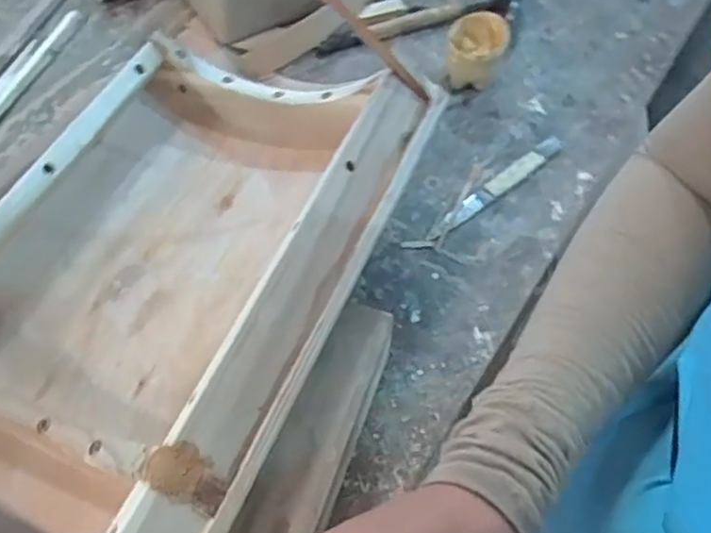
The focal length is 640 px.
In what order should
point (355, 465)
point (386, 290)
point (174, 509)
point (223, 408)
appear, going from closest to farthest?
point (174, 509), point (223, 408), point (355, 465), point (386, 290)

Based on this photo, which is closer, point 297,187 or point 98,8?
point 297,187

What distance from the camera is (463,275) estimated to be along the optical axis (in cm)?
55.4

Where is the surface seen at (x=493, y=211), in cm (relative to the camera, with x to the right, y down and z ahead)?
(12.2, -4.8, 59.0)

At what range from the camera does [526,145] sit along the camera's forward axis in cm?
63.4

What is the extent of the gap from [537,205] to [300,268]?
0.926 feet

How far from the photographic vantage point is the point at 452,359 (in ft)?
1.668

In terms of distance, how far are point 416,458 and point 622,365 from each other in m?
0.207

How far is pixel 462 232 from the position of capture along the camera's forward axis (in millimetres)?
576

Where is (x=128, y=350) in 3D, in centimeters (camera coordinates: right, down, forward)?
(-17.4, 6.5, 47.9)

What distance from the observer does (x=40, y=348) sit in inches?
18.66

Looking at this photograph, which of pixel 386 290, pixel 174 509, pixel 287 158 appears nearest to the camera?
pixel 174 509

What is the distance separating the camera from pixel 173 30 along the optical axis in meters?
0.742

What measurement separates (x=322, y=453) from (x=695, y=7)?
68.2cm

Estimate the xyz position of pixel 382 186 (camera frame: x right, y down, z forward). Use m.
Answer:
(0.018, -0.056, 0.461)

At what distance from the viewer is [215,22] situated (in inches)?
26.65

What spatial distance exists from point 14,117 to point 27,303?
0.237m

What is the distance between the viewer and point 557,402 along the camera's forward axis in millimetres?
276

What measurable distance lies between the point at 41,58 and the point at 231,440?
0.534 m

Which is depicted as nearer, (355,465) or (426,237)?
(355,465)

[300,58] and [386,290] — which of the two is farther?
[300,58]

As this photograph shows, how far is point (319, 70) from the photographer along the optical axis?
2.279 ft

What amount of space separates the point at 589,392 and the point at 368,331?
0.185 m
